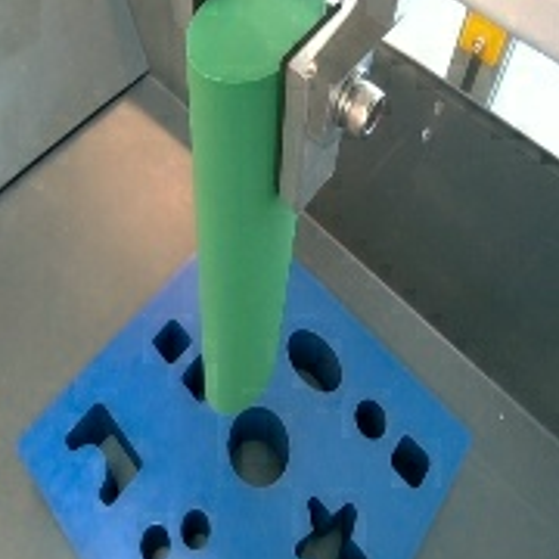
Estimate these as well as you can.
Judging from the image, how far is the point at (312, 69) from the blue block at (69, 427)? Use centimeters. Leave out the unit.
30
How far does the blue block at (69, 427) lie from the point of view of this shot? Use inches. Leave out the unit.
13
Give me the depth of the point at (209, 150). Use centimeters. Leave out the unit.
12
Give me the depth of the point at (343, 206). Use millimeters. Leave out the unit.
472
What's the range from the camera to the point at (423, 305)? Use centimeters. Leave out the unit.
46
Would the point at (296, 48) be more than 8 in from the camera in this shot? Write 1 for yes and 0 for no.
0
